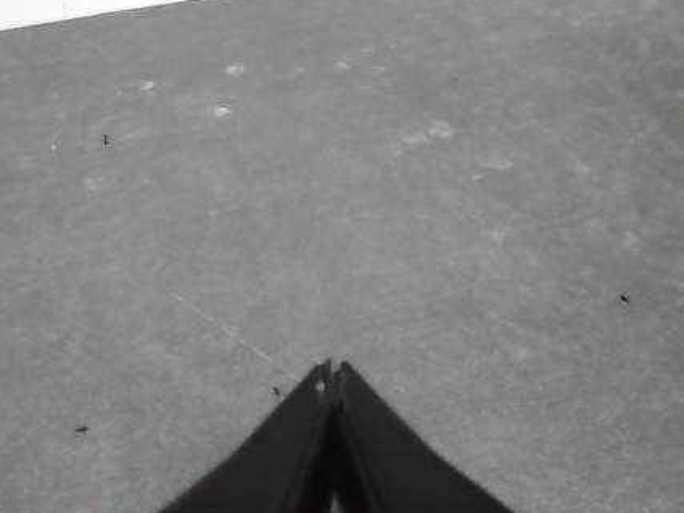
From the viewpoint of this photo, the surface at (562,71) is 19.0 in away.
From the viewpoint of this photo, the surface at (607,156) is 15.4 in away.
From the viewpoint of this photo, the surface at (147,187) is 15.9 in away.
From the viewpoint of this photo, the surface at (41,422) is 10.7 in away.
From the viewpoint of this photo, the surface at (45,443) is 10.4 in away.
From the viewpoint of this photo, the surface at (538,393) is 10.4 in away.
